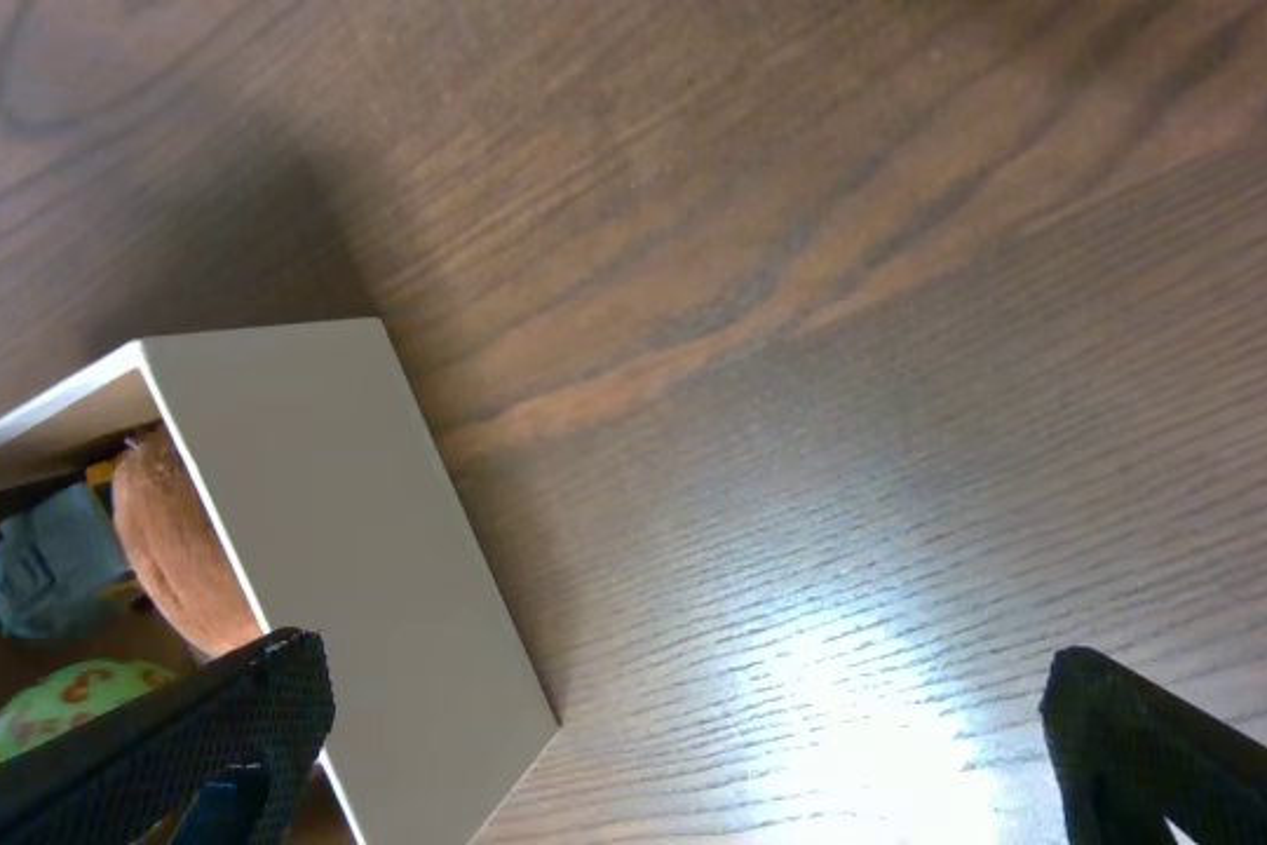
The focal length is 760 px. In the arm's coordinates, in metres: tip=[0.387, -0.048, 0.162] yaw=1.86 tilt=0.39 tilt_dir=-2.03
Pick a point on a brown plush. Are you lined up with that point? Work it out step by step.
Brown plush: pixel (174, 550)
Where the gripper would land: (833, 440)
Offset right in the image ≈ -0.193 m
Offset up in the image ≈ -0.030 m
Image right, in the arm's axes = (cos(yaw), sin(yaw)) = (cos(1.86), sin(1.86)) = (-0.285, 0.958)
Image up, in the arm's axes = (-sin(yaw), cos(yaw)) = (-0.958, -0.285)
Move = offset right * image right + offset up * image up = -0.193 * (-0.285, 0.958) + (-0.030) * (-0.958, -0.285) = (0.084, -0.176) m
New position = tip + move = (0.387, -0.048) + (0.084, -0.176) = (0.471, -0.224) m
Distance to move = sqrt(0.084^2 + (-0.176)^2) = 0.195 m
Lined up (within 0.02 m)? 0.195 >= 0.02, so no
